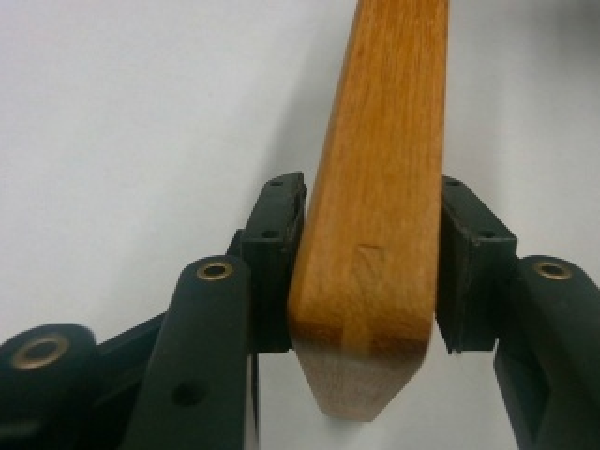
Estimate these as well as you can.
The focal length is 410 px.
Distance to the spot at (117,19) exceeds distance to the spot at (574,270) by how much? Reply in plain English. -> The spot at (117,19) sits 21.1 cm further back.
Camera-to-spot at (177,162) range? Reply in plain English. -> That's 22.3 cm.
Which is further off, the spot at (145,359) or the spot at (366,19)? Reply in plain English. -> The spot at (366,19), I'd say.
